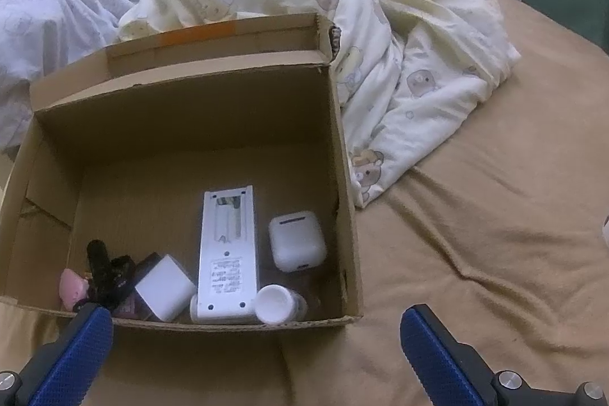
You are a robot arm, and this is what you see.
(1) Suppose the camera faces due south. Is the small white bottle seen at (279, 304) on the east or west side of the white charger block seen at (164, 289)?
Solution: West.
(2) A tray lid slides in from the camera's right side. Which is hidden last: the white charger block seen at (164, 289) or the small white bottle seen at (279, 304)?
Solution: The white charger block.
